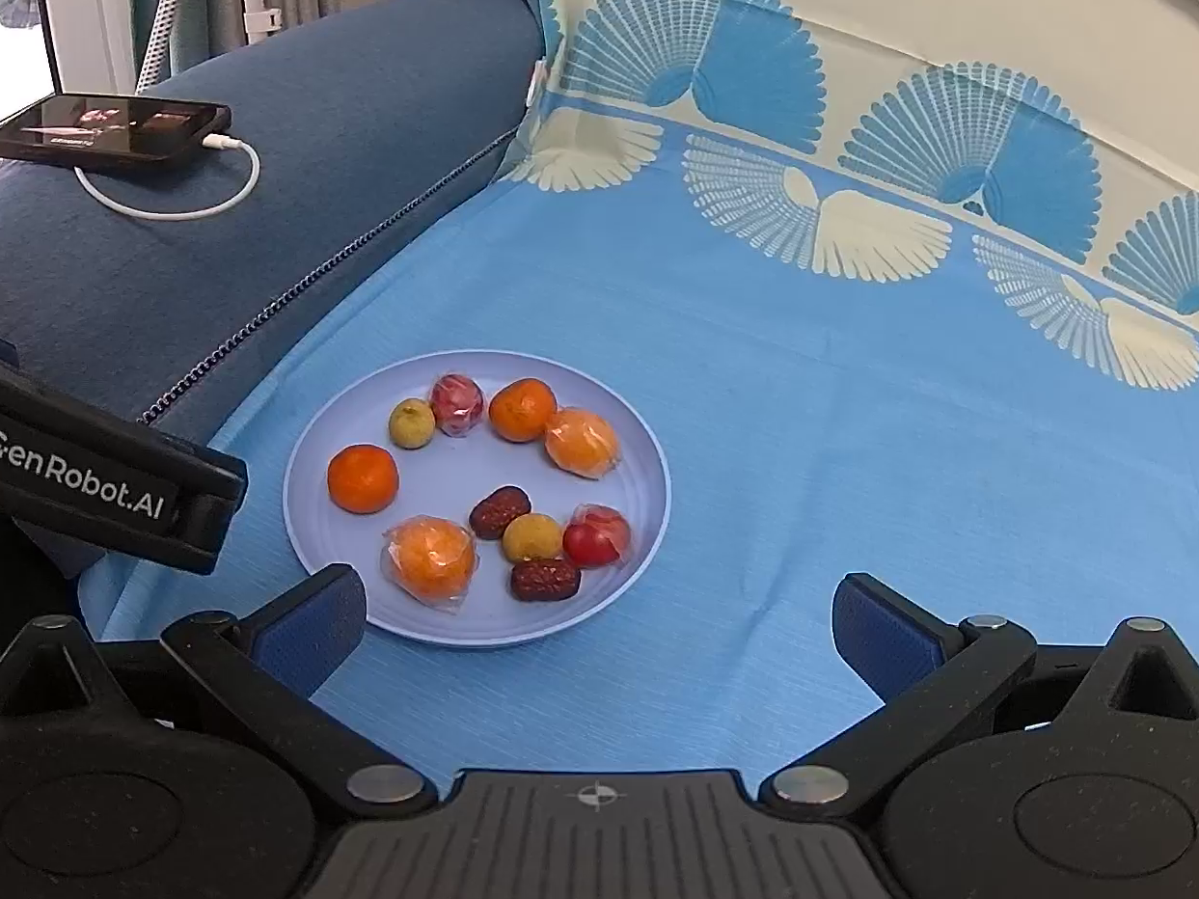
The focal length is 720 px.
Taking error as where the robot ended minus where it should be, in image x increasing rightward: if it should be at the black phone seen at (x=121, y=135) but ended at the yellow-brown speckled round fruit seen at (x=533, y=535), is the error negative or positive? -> positive
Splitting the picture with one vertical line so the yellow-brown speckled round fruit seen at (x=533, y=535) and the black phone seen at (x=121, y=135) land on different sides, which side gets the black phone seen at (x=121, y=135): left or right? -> left
